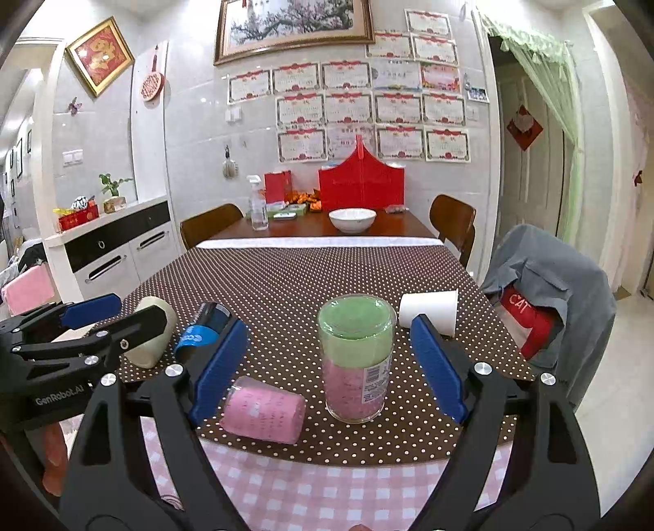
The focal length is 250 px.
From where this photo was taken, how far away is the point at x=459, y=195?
I'd say 131.3 centimeters.
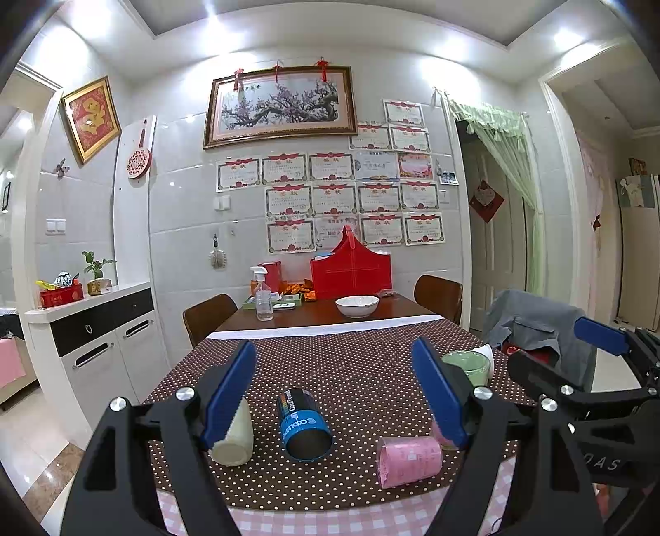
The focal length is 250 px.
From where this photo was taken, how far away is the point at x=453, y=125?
I'd say 143.8 centimeters.
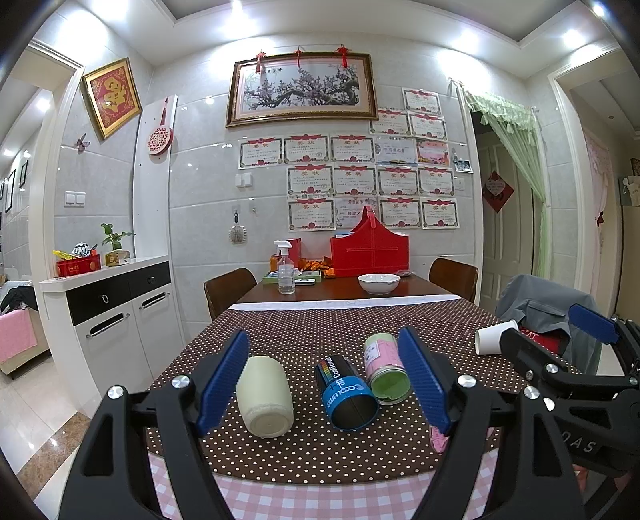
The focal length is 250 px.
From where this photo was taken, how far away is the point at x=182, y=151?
I'd say 135.1 centimeters.
